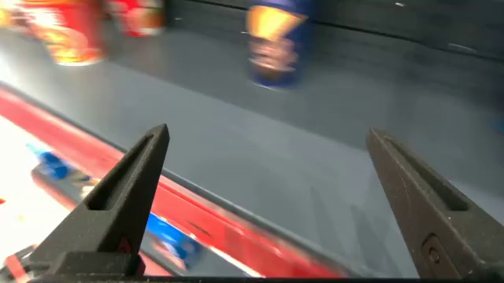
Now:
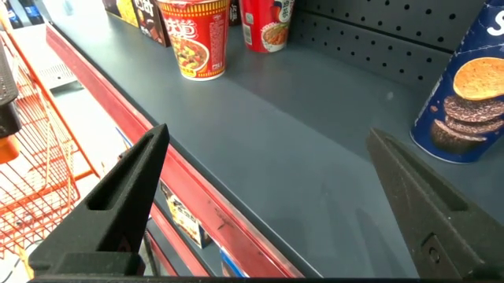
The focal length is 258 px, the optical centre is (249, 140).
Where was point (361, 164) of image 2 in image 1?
[217, 106]
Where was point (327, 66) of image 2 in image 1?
[200, 40]
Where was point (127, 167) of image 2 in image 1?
on the gripper
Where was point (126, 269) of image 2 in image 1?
on the gripper
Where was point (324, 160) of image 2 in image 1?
[188, 108]
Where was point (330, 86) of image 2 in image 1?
[200, 55]
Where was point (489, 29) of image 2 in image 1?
out of view
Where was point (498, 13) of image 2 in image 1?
out of view
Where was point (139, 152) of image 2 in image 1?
on the gripper
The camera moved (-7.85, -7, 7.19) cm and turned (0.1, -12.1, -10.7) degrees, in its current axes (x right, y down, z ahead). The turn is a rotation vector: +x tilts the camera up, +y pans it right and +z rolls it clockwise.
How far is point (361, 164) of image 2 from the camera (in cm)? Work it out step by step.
In image 1: (217, 106)
Lens distortion: small
Without the rotation = (217, 106) rotated by (-0.1, 12.1, 10.7) degrees = (278, 106)
Parallax in x = 278 - 361 = -83 px
Pixels from centre = 278 - 249 = 29 px
Depth = (focal length · move right - pixels from centre · move ahead) / parallax = (258 · (-7.85) - 29 · 7.19) / (-83) = (-2025.3 - 208.51) / (-83) = -2233.81 / (-83) = 26.9 cm
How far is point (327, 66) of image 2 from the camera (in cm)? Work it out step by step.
In image 1: (200, 40)
Lens distortion: small
Without the rotation = (200, 40) rotated by (-0.1, 12.1, 10.7) degrees = (274, 39)
Parallax in x = 274 - 327 = -53 px
Pixels from centre = 274 - 249 = 25 px
Depth = (focal length · move right - pixels from centre · move ahead) / parallax = (258 · (-7.85) - 25 · 7.19) / (-53) = (-2025.3 - 179.75) / (-53) = -2205.05 / (-53) = 41.6 cm
